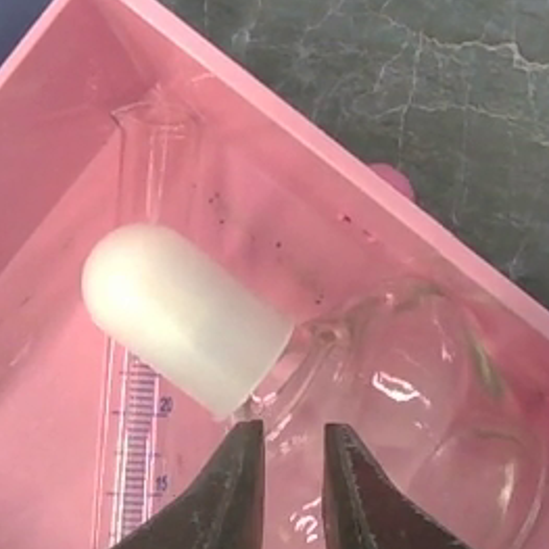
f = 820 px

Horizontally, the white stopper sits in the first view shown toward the left.
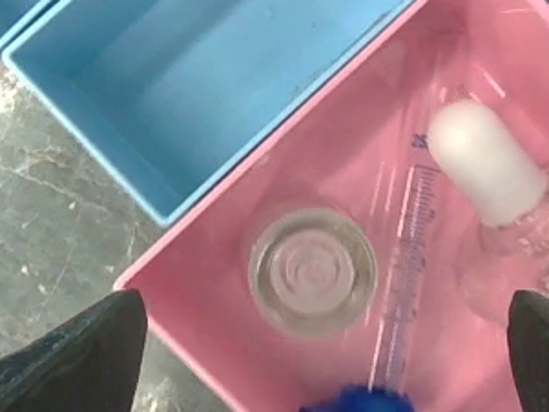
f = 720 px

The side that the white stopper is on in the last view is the right.
